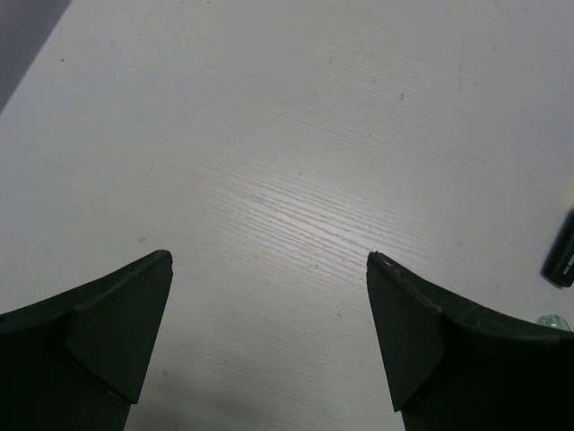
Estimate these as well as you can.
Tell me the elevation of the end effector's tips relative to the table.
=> 0.141m
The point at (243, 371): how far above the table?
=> 0.000m
